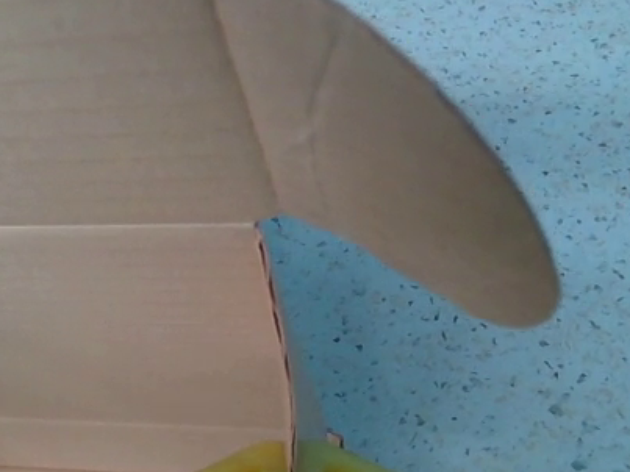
[request] The spot at pixel (347, 282): how much farther than the spot at pixel (319, 147)? Tell me briefly.
[reply] About 168mm.
[request] Please tell me the depth of the spot at pixel (121, 168) as seen from the camera. Answer in a sentence.
[reply] Its depth is about 68mm.
[request] In the actual world, the spot at pixel (543, 172) is how far from the spot at pixel (347, 282)? Tell me briefly.
[reply] ~90mm
[request] Distance between the spot at pixel (319, 147) and the spot at pixel (416, 316) please
Answer in a sentence.
[reply] I get 166mm.
